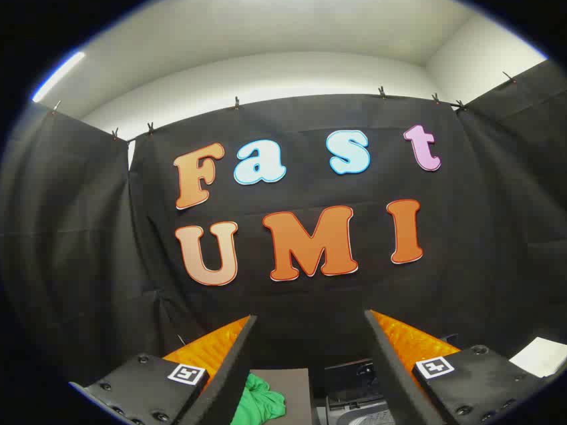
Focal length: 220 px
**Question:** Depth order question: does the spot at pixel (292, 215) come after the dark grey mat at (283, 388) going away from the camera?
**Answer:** Yes.

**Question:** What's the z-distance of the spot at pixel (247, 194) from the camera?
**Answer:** 38.0 inches.

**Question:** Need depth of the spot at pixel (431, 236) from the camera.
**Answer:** 32.9 inches.

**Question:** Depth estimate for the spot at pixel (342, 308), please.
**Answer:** 33.5 inches.

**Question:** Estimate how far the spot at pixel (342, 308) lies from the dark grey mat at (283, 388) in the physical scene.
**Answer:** 23.7 inches.

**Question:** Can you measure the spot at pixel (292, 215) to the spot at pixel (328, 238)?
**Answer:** 7.5 inches.

